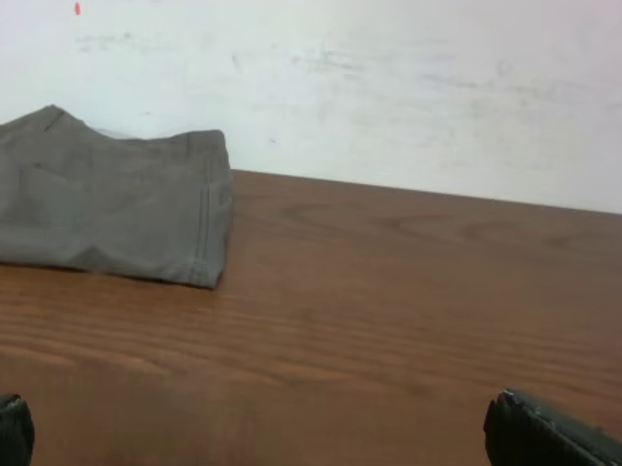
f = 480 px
- L/R of the fabric at (x=51, y=195) w.r.t. gripper: left
- lens-to-fabric at (x=51, y=195) distance: 433 millimeters
